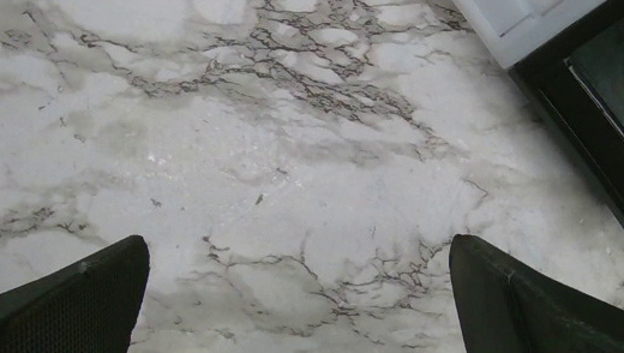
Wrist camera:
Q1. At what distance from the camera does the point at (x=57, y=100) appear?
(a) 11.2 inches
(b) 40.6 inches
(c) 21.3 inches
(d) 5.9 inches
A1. a

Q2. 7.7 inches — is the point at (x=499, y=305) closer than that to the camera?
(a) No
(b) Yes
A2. b

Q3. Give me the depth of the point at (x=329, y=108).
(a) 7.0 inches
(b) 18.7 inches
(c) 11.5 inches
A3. c

